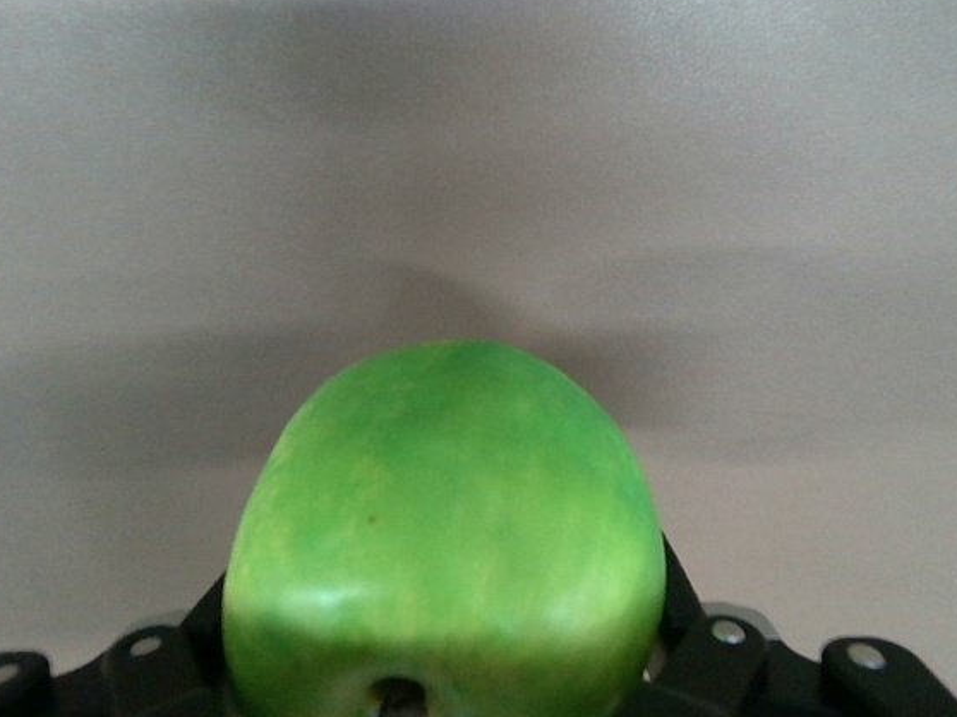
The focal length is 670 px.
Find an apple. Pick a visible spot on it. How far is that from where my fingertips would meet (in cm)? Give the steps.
Where the fingertips would meet: pixel (459, 549), depth ≈ 16.4 cm
Apple: pixel (448, 549), depth ≈ 9.7 cm
Ahead = object depth - fingertip depth = 9.7 - 16.4 = -6.7 cm
Right of the fingertips ≈ 0.3 cm
Down from the fingertips ≈ -2.4 cm
Straight-line distance = sqrt(ahead^2 + right^2 + down^2) = sqrt((-6.7)^2 + 0.3^2 + (-2.4)^2) = 7.1 cm
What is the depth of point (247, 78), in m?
0.18
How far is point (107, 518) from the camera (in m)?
0.25
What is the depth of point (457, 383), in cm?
12.2
